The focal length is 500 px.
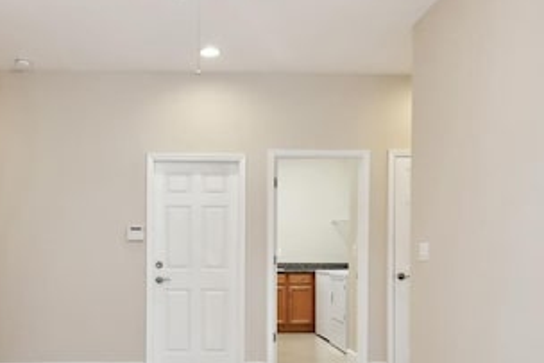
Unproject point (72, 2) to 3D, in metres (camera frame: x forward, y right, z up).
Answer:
(3.23, -1.29, 1.12)

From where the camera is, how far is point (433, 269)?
332 centimetres

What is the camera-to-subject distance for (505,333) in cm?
257

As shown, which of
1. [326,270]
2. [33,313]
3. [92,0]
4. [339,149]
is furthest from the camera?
[326,270]

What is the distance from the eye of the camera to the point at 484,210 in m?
2.85

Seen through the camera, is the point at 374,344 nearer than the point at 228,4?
No

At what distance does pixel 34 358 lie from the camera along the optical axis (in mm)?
3932

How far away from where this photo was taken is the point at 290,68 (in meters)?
4.59

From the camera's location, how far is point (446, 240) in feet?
10.5

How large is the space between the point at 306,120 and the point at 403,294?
1789 mm

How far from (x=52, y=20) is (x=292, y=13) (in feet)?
5.34

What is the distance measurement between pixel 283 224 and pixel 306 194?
0.58 meters

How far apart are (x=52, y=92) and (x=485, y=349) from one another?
3.83 metres

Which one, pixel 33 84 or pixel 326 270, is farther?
pixel 326 270

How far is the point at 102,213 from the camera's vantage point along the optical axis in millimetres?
4239

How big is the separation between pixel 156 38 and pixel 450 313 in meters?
2.77

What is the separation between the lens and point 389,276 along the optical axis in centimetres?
461

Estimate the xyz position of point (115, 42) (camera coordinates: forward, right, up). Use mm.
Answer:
(3840, -1205, 1037)

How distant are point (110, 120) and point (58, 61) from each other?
2.06 feet

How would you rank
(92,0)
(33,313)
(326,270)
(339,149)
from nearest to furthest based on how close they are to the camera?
(92,0) → (33,313) → (339,149) → (326,270)

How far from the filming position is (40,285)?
4.04 m

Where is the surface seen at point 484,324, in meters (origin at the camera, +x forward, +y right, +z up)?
(2.75, 1.11, -0.78)

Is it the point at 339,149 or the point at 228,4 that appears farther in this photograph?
the point at 339,149
